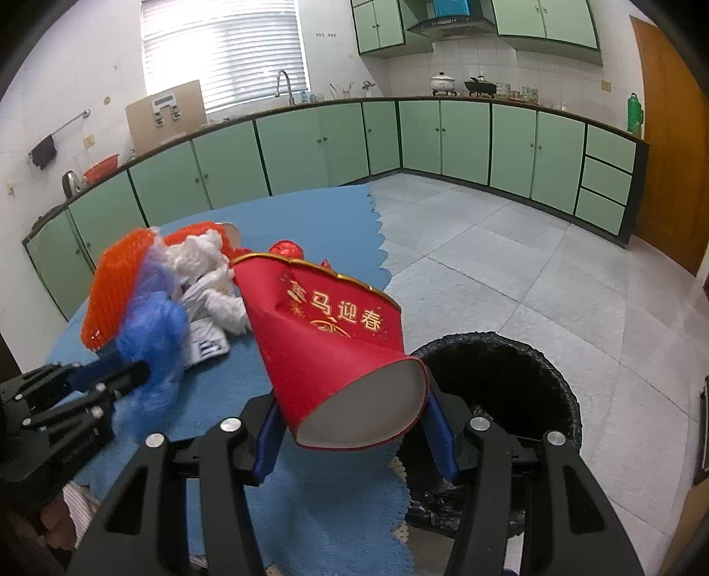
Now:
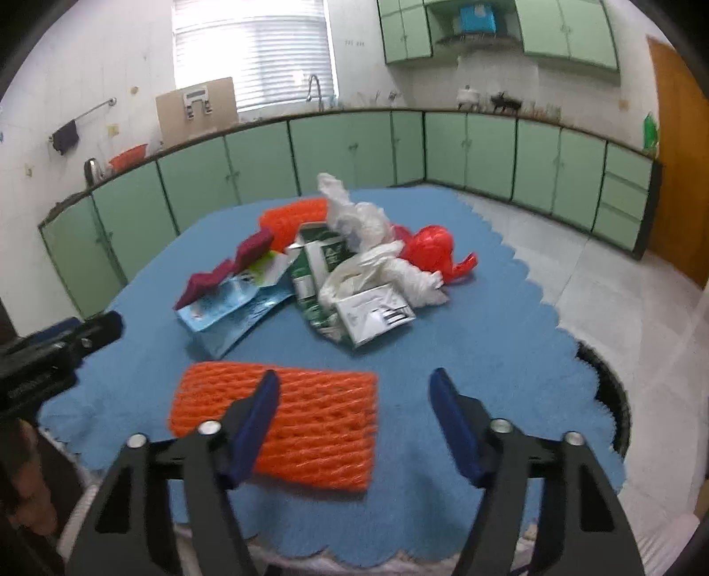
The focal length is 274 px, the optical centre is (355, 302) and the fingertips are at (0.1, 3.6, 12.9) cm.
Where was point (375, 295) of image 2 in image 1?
[199, 326]
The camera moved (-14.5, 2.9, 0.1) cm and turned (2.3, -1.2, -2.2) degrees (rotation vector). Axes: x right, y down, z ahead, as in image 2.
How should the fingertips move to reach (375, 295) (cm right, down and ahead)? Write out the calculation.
In image 1: (199, 326)
Lens distortion: too large to triangulate
Depth by eye ≈ 20.4 cm
Right of the camera = (x - centre x) * depth / focal length = (375 - 355) * 20.4 / 274 = 1.5 cm
Down from the camera = (y - centre y) * depth / focal length = (295 - 302) * 20.4 / 274 = -0.5 cm
From the fingertips = (right, down, depth) - fingertips = (1.5, -0.5, 20.4) - (0.1, 3.6, 12.9) = (1.4, -4.1, 7.5) cm
Between the fingers? no
